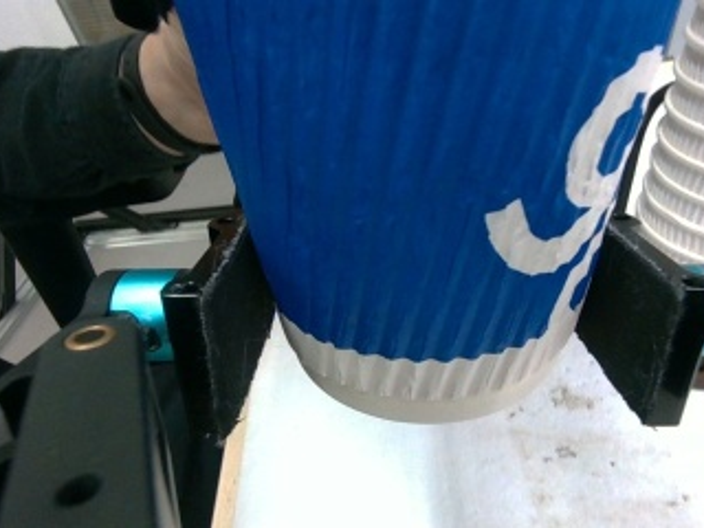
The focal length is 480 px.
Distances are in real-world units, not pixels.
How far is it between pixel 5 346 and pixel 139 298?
164.4 cm

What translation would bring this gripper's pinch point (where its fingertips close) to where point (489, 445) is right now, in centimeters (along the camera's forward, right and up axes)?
(12.2, 5.3, -8.4)

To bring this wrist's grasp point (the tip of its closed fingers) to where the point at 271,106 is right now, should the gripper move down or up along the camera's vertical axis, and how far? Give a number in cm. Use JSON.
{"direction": "up", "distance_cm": 2.9}

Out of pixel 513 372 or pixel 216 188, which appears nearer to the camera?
pixel 513 372

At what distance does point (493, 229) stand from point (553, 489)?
19.5 centimetres

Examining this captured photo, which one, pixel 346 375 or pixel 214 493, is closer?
pixel 346 375

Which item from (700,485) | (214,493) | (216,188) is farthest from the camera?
(216,188)

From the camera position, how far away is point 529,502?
0.210 m

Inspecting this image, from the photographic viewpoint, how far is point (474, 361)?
0.271ft

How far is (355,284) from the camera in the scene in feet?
0.250

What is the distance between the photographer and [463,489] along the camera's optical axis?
220 millimetres

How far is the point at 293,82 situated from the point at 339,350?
0.046 meters

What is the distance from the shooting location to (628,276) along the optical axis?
0.279 feet

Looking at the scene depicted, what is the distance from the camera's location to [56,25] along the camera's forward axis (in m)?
2.315

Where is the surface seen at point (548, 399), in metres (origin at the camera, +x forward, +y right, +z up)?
(0.247, 0.104, -0.072)

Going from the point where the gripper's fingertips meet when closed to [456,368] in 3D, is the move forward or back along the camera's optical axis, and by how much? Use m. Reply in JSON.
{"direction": "back", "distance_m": 0.028}

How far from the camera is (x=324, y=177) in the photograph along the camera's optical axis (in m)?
0.065

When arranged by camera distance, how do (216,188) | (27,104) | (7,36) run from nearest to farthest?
1. (27,104)
2. (216,188)
3. (7,36)

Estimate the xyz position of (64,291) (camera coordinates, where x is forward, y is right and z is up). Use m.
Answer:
(0.453, -0.263, -0.025)

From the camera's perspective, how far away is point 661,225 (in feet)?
0.723

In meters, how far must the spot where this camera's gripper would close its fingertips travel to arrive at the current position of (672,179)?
0.166

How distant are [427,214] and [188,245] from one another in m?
1.638

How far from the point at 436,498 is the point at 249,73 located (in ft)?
0.685

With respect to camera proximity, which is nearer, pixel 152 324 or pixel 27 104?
pixel 152 324

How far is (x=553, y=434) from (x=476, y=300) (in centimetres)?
19.4

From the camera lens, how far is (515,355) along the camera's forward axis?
0.275 ft

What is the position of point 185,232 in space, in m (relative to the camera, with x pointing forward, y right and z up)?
(1.660, -0.561, 0.109)
